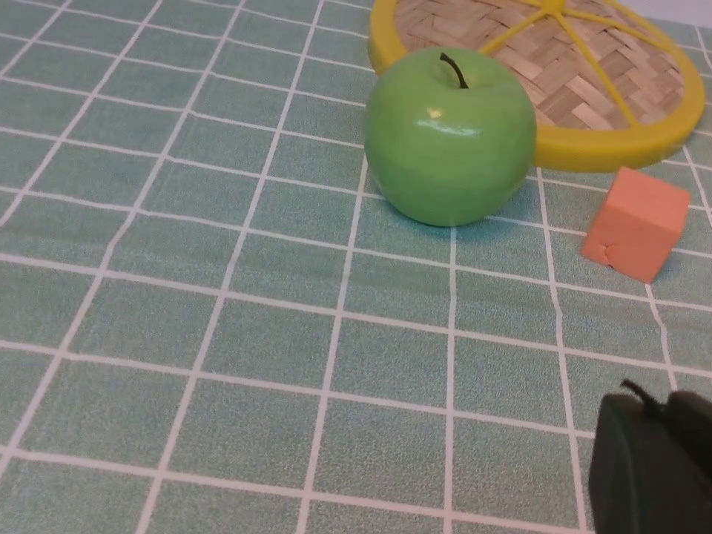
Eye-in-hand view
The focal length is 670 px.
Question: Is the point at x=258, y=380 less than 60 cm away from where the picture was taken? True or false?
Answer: true

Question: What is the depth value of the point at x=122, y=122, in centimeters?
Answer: ~34.7 cm

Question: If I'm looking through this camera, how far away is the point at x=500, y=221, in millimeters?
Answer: ~335 mm

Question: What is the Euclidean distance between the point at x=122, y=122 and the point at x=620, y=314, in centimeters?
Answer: ~26.1 cm

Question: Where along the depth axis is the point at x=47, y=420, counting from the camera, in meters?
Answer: ~0.227 m

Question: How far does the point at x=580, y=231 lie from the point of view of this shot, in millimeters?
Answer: ~338 mm

